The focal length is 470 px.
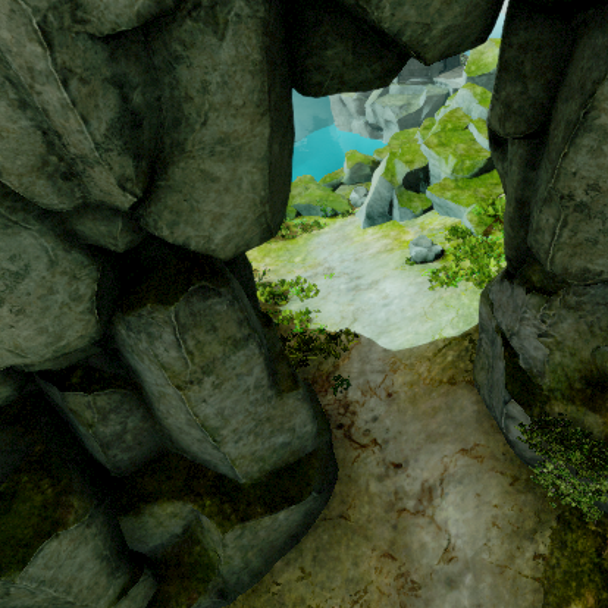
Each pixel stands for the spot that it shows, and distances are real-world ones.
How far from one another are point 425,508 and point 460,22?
32.0ft

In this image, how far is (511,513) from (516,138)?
7.14 metres

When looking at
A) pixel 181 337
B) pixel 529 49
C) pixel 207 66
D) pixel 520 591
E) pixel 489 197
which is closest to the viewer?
pixel 207 66

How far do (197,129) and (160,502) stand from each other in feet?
25.9

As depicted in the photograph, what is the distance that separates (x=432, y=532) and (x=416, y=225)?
1256 cm

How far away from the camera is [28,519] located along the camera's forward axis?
8.57m

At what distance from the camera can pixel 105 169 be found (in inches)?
201

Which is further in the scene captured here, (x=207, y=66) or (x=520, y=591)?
(x=520, y=591)

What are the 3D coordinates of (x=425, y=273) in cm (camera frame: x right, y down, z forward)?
(406, -107, 1546)

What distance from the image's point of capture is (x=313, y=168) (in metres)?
46.1

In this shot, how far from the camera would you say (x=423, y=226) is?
1923cm

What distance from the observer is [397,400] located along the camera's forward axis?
1256cm

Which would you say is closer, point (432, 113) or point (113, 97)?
point (113, 97)

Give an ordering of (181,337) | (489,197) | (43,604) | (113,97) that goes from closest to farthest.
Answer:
(113,97) → (181,337) → (43,604) → (489,197)

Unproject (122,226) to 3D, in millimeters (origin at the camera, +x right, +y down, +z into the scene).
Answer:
(-2432, -1073, 6372)

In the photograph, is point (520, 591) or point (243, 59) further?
point (520, 591)

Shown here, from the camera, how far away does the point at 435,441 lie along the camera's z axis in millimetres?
11437

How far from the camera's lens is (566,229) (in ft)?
20.3

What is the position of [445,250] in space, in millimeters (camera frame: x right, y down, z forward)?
(5057, -1968, 16355)

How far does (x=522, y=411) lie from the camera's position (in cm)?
825

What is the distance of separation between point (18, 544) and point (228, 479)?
3.80 m

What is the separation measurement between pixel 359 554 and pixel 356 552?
0.07m

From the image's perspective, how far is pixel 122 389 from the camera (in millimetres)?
9429
